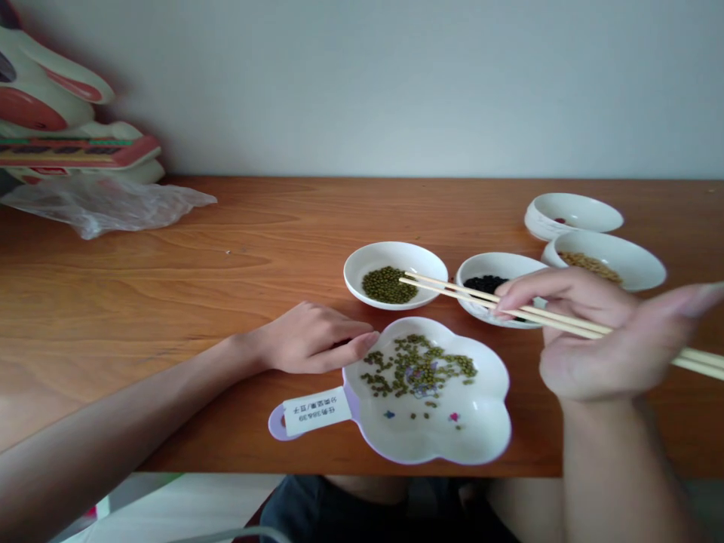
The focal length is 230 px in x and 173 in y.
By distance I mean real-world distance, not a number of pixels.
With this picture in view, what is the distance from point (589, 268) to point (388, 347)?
0.304 m

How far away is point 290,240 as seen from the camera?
377mm

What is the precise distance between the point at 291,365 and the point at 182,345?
147 mm

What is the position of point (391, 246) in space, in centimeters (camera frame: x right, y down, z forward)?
(3.7, -4.2, 29.5)

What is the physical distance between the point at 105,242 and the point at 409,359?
0.516m

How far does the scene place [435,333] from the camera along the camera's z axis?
250mm

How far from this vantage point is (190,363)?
0.204m

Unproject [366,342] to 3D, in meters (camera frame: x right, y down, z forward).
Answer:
(0.004, 0.086, 0.213)

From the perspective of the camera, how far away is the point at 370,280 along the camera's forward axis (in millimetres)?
308

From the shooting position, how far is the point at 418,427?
20.5 cm

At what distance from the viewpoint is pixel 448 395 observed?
22.6 centimetres

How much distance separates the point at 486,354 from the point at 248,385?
9.12 inches

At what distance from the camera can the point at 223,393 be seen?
21.8cm

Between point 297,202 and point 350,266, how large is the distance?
0.852ft

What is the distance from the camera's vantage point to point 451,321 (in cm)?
29.2

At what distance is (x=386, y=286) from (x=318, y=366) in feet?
0.485

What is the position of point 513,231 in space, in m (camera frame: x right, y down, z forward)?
(0.249, -0.087, 0.394)

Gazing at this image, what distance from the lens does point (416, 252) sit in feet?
0.956
